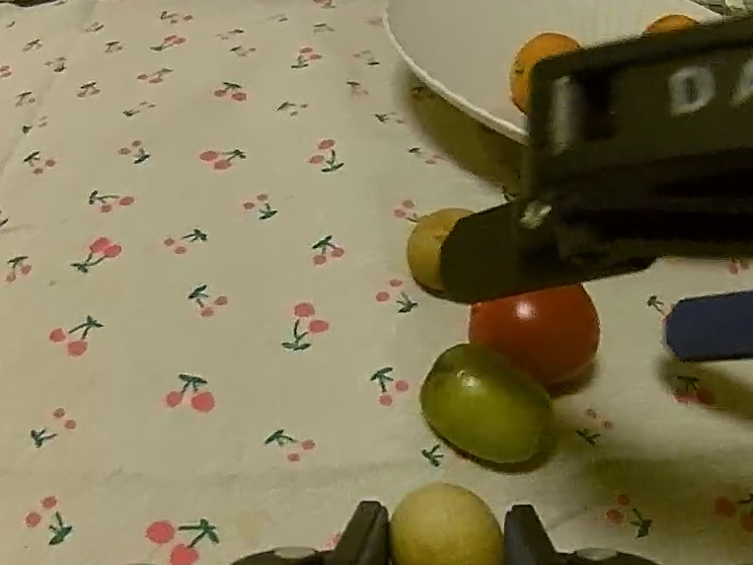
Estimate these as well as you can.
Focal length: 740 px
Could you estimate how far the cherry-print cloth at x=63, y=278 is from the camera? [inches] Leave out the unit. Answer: 8.4
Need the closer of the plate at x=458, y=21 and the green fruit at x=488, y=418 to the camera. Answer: green fruit
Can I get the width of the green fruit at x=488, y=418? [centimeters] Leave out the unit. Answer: 2.7
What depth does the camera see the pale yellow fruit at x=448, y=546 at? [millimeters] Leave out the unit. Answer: 149
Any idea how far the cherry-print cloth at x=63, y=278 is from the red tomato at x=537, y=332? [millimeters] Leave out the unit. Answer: 150
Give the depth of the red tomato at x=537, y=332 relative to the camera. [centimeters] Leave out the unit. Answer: 19.9
